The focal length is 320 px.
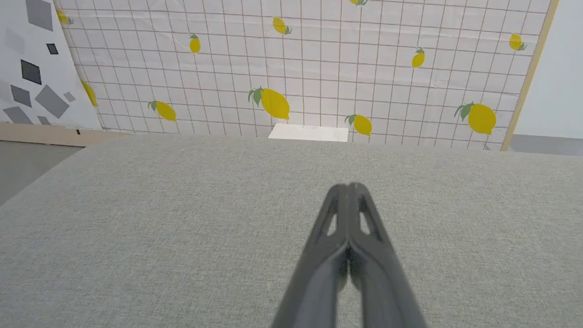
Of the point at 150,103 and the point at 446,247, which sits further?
the point at 150,103

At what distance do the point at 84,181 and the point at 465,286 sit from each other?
0.403 m

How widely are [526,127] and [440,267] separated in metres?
1.066

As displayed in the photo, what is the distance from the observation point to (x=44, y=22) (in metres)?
0.962

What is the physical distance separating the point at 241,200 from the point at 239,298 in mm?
114

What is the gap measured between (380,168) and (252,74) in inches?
25.68

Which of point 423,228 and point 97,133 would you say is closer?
point 423,228

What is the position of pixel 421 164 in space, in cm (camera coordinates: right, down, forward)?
(15.4, 0.0, 36.9)

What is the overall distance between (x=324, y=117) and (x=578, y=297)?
2.616 feet

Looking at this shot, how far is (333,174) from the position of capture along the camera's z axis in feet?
1.174

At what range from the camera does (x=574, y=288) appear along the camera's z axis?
20.8 centimetres

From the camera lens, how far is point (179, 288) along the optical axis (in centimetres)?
24.4

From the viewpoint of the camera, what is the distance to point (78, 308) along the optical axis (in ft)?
0.783

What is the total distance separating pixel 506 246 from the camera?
246mm

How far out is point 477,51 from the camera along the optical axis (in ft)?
2.519

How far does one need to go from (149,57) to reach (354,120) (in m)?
0.604

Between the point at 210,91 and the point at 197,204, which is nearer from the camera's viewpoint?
the point at 197,204

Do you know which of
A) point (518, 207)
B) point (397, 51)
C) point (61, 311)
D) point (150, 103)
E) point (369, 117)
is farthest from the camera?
point (150, 103)

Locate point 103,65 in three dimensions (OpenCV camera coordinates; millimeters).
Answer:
(-539, -286, 1005)

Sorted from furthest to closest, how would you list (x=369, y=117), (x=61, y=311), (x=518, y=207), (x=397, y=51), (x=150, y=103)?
(x=150, y=103) → (x=369, y=117) → (x=397, y=51) → (x=518, y=207) → (x=61, y=311)

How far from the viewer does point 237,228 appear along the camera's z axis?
0.294 metres

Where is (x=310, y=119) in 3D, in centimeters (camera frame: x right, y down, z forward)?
(5.8, -13.6, 96.4)

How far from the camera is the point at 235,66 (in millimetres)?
926
